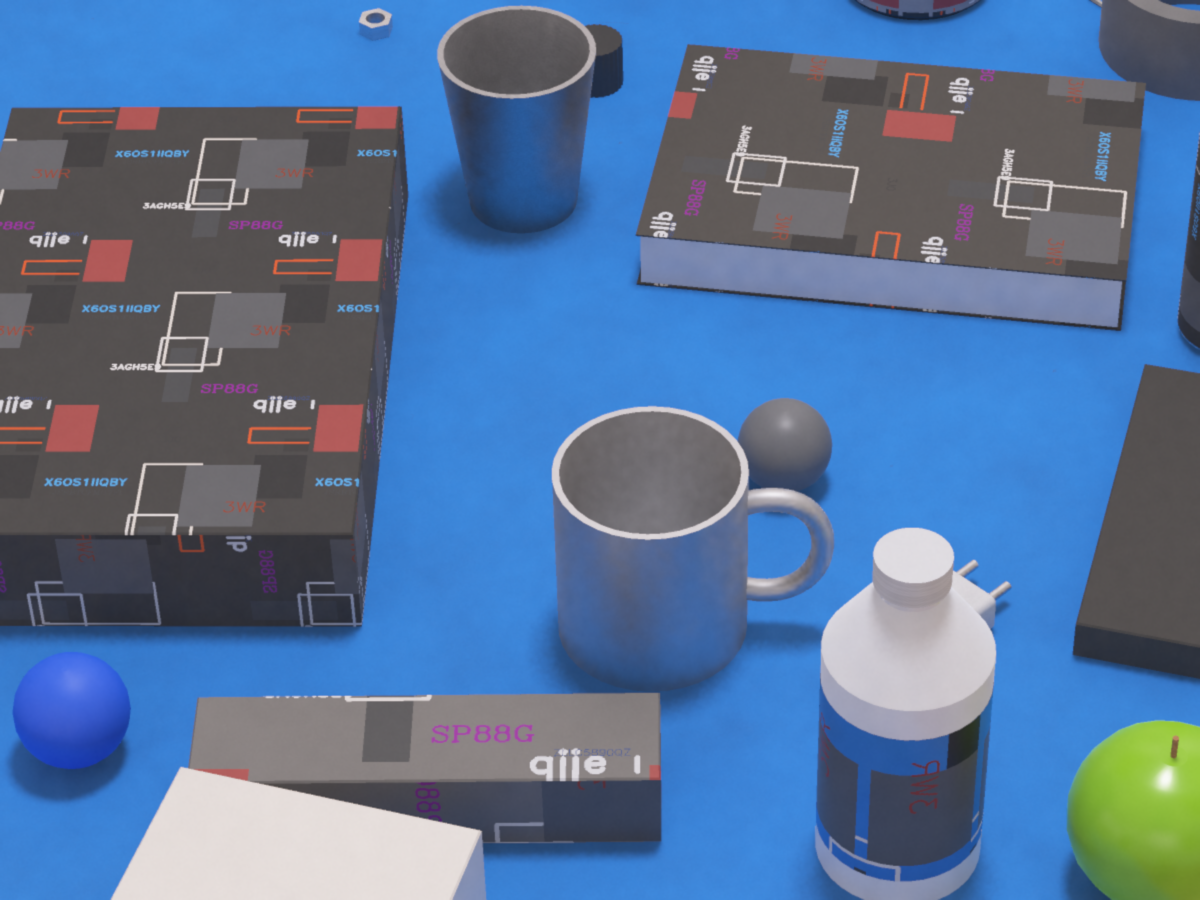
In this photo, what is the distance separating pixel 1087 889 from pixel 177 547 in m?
0.409

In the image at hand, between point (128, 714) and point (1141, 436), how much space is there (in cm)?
47.1

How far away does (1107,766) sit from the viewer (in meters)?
1.315

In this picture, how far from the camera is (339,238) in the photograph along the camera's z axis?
1585mm

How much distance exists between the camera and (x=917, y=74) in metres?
1.714

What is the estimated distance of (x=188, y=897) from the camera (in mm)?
1291

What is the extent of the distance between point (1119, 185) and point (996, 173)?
6.0 cm

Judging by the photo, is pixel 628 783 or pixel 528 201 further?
pixel 528 201

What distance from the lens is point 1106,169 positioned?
1.652m

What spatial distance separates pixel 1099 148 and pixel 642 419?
347mm

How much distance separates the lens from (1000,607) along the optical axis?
147.3cm

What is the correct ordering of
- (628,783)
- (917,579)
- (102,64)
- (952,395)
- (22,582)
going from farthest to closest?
(102,64) > (952,395) > (22,582) > (628,783) > (917,579)

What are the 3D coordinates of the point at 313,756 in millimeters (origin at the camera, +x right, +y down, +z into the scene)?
(-116, 124, 1364)

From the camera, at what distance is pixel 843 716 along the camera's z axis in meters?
1.293

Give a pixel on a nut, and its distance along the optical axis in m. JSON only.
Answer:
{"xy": [375, 24], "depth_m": 1.797}

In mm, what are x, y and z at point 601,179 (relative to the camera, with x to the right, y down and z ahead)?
(1, -137, 1706)

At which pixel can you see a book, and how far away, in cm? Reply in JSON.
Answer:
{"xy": [895, 186], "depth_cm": 164.6}

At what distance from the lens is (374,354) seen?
1526 mm
